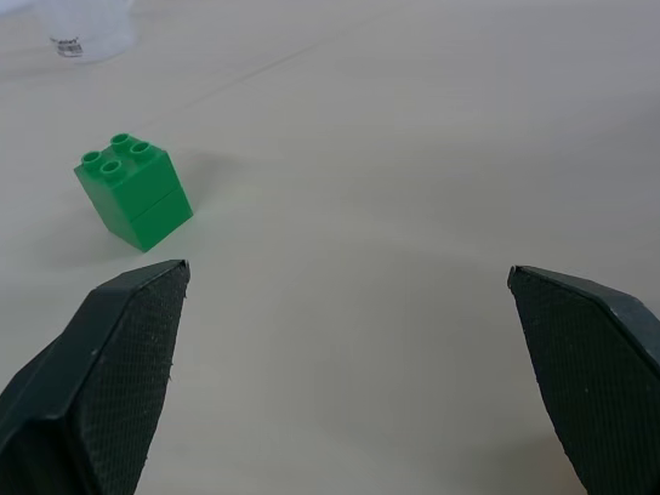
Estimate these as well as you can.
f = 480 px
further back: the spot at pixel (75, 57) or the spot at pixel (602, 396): the spot at pixel (75, 57)
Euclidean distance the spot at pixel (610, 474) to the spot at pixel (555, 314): 0.026 meters
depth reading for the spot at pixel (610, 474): 0.069 meters
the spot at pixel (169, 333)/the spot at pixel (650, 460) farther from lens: the spot at pixel (169, 333)
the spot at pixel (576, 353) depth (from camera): 0.078 meters
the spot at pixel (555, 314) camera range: 0.085 meters
